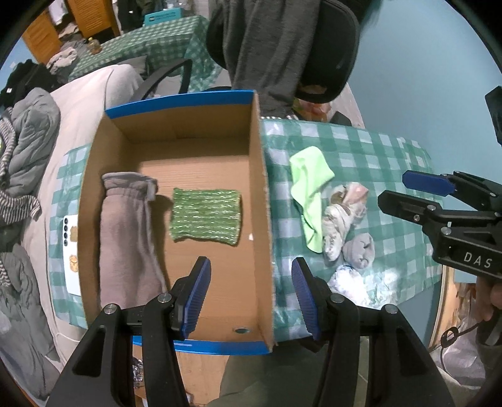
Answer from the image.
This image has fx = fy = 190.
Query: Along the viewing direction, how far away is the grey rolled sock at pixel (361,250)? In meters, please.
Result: Roughly 0.253 meters.
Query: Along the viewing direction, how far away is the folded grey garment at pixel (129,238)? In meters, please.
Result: Roughly 0.214 meters.
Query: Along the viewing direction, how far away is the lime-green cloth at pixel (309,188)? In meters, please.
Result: Roughly 0.283 meters.
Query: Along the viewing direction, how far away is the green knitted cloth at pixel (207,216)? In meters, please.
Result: Roughly 0.273 meters.
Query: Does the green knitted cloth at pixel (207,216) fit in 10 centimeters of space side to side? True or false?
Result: True.
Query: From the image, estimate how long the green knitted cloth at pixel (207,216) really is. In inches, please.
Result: Roughly 4.2 inches.
